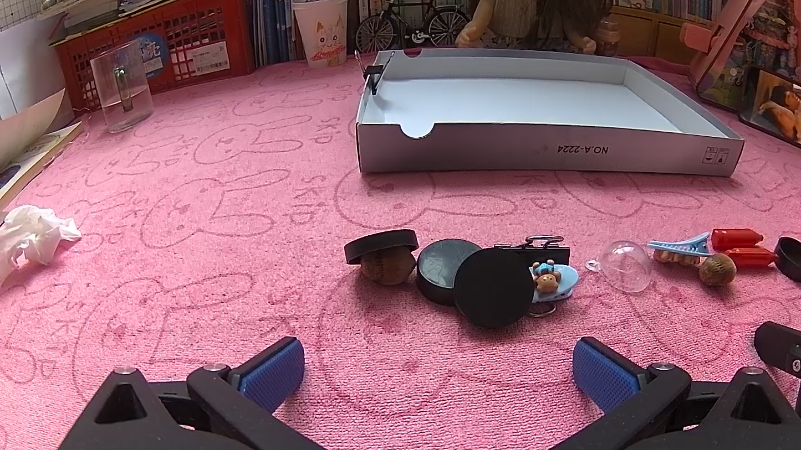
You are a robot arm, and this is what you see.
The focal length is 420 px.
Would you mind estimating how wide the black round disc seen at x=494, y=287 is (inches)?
about 1.3 in
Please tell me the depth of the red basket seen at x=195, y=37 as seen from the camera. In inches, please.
about 18.9 in
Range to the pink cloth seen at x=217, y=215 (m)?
about 0.234 m
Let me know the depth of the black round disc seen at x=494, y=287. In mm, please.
about 167 mm
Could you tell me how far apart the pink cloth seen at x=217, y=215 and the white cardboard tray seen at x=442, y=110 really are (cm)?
about 21.2 cm
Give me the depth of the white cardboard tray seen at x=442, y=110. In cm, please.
about 35.5 cm
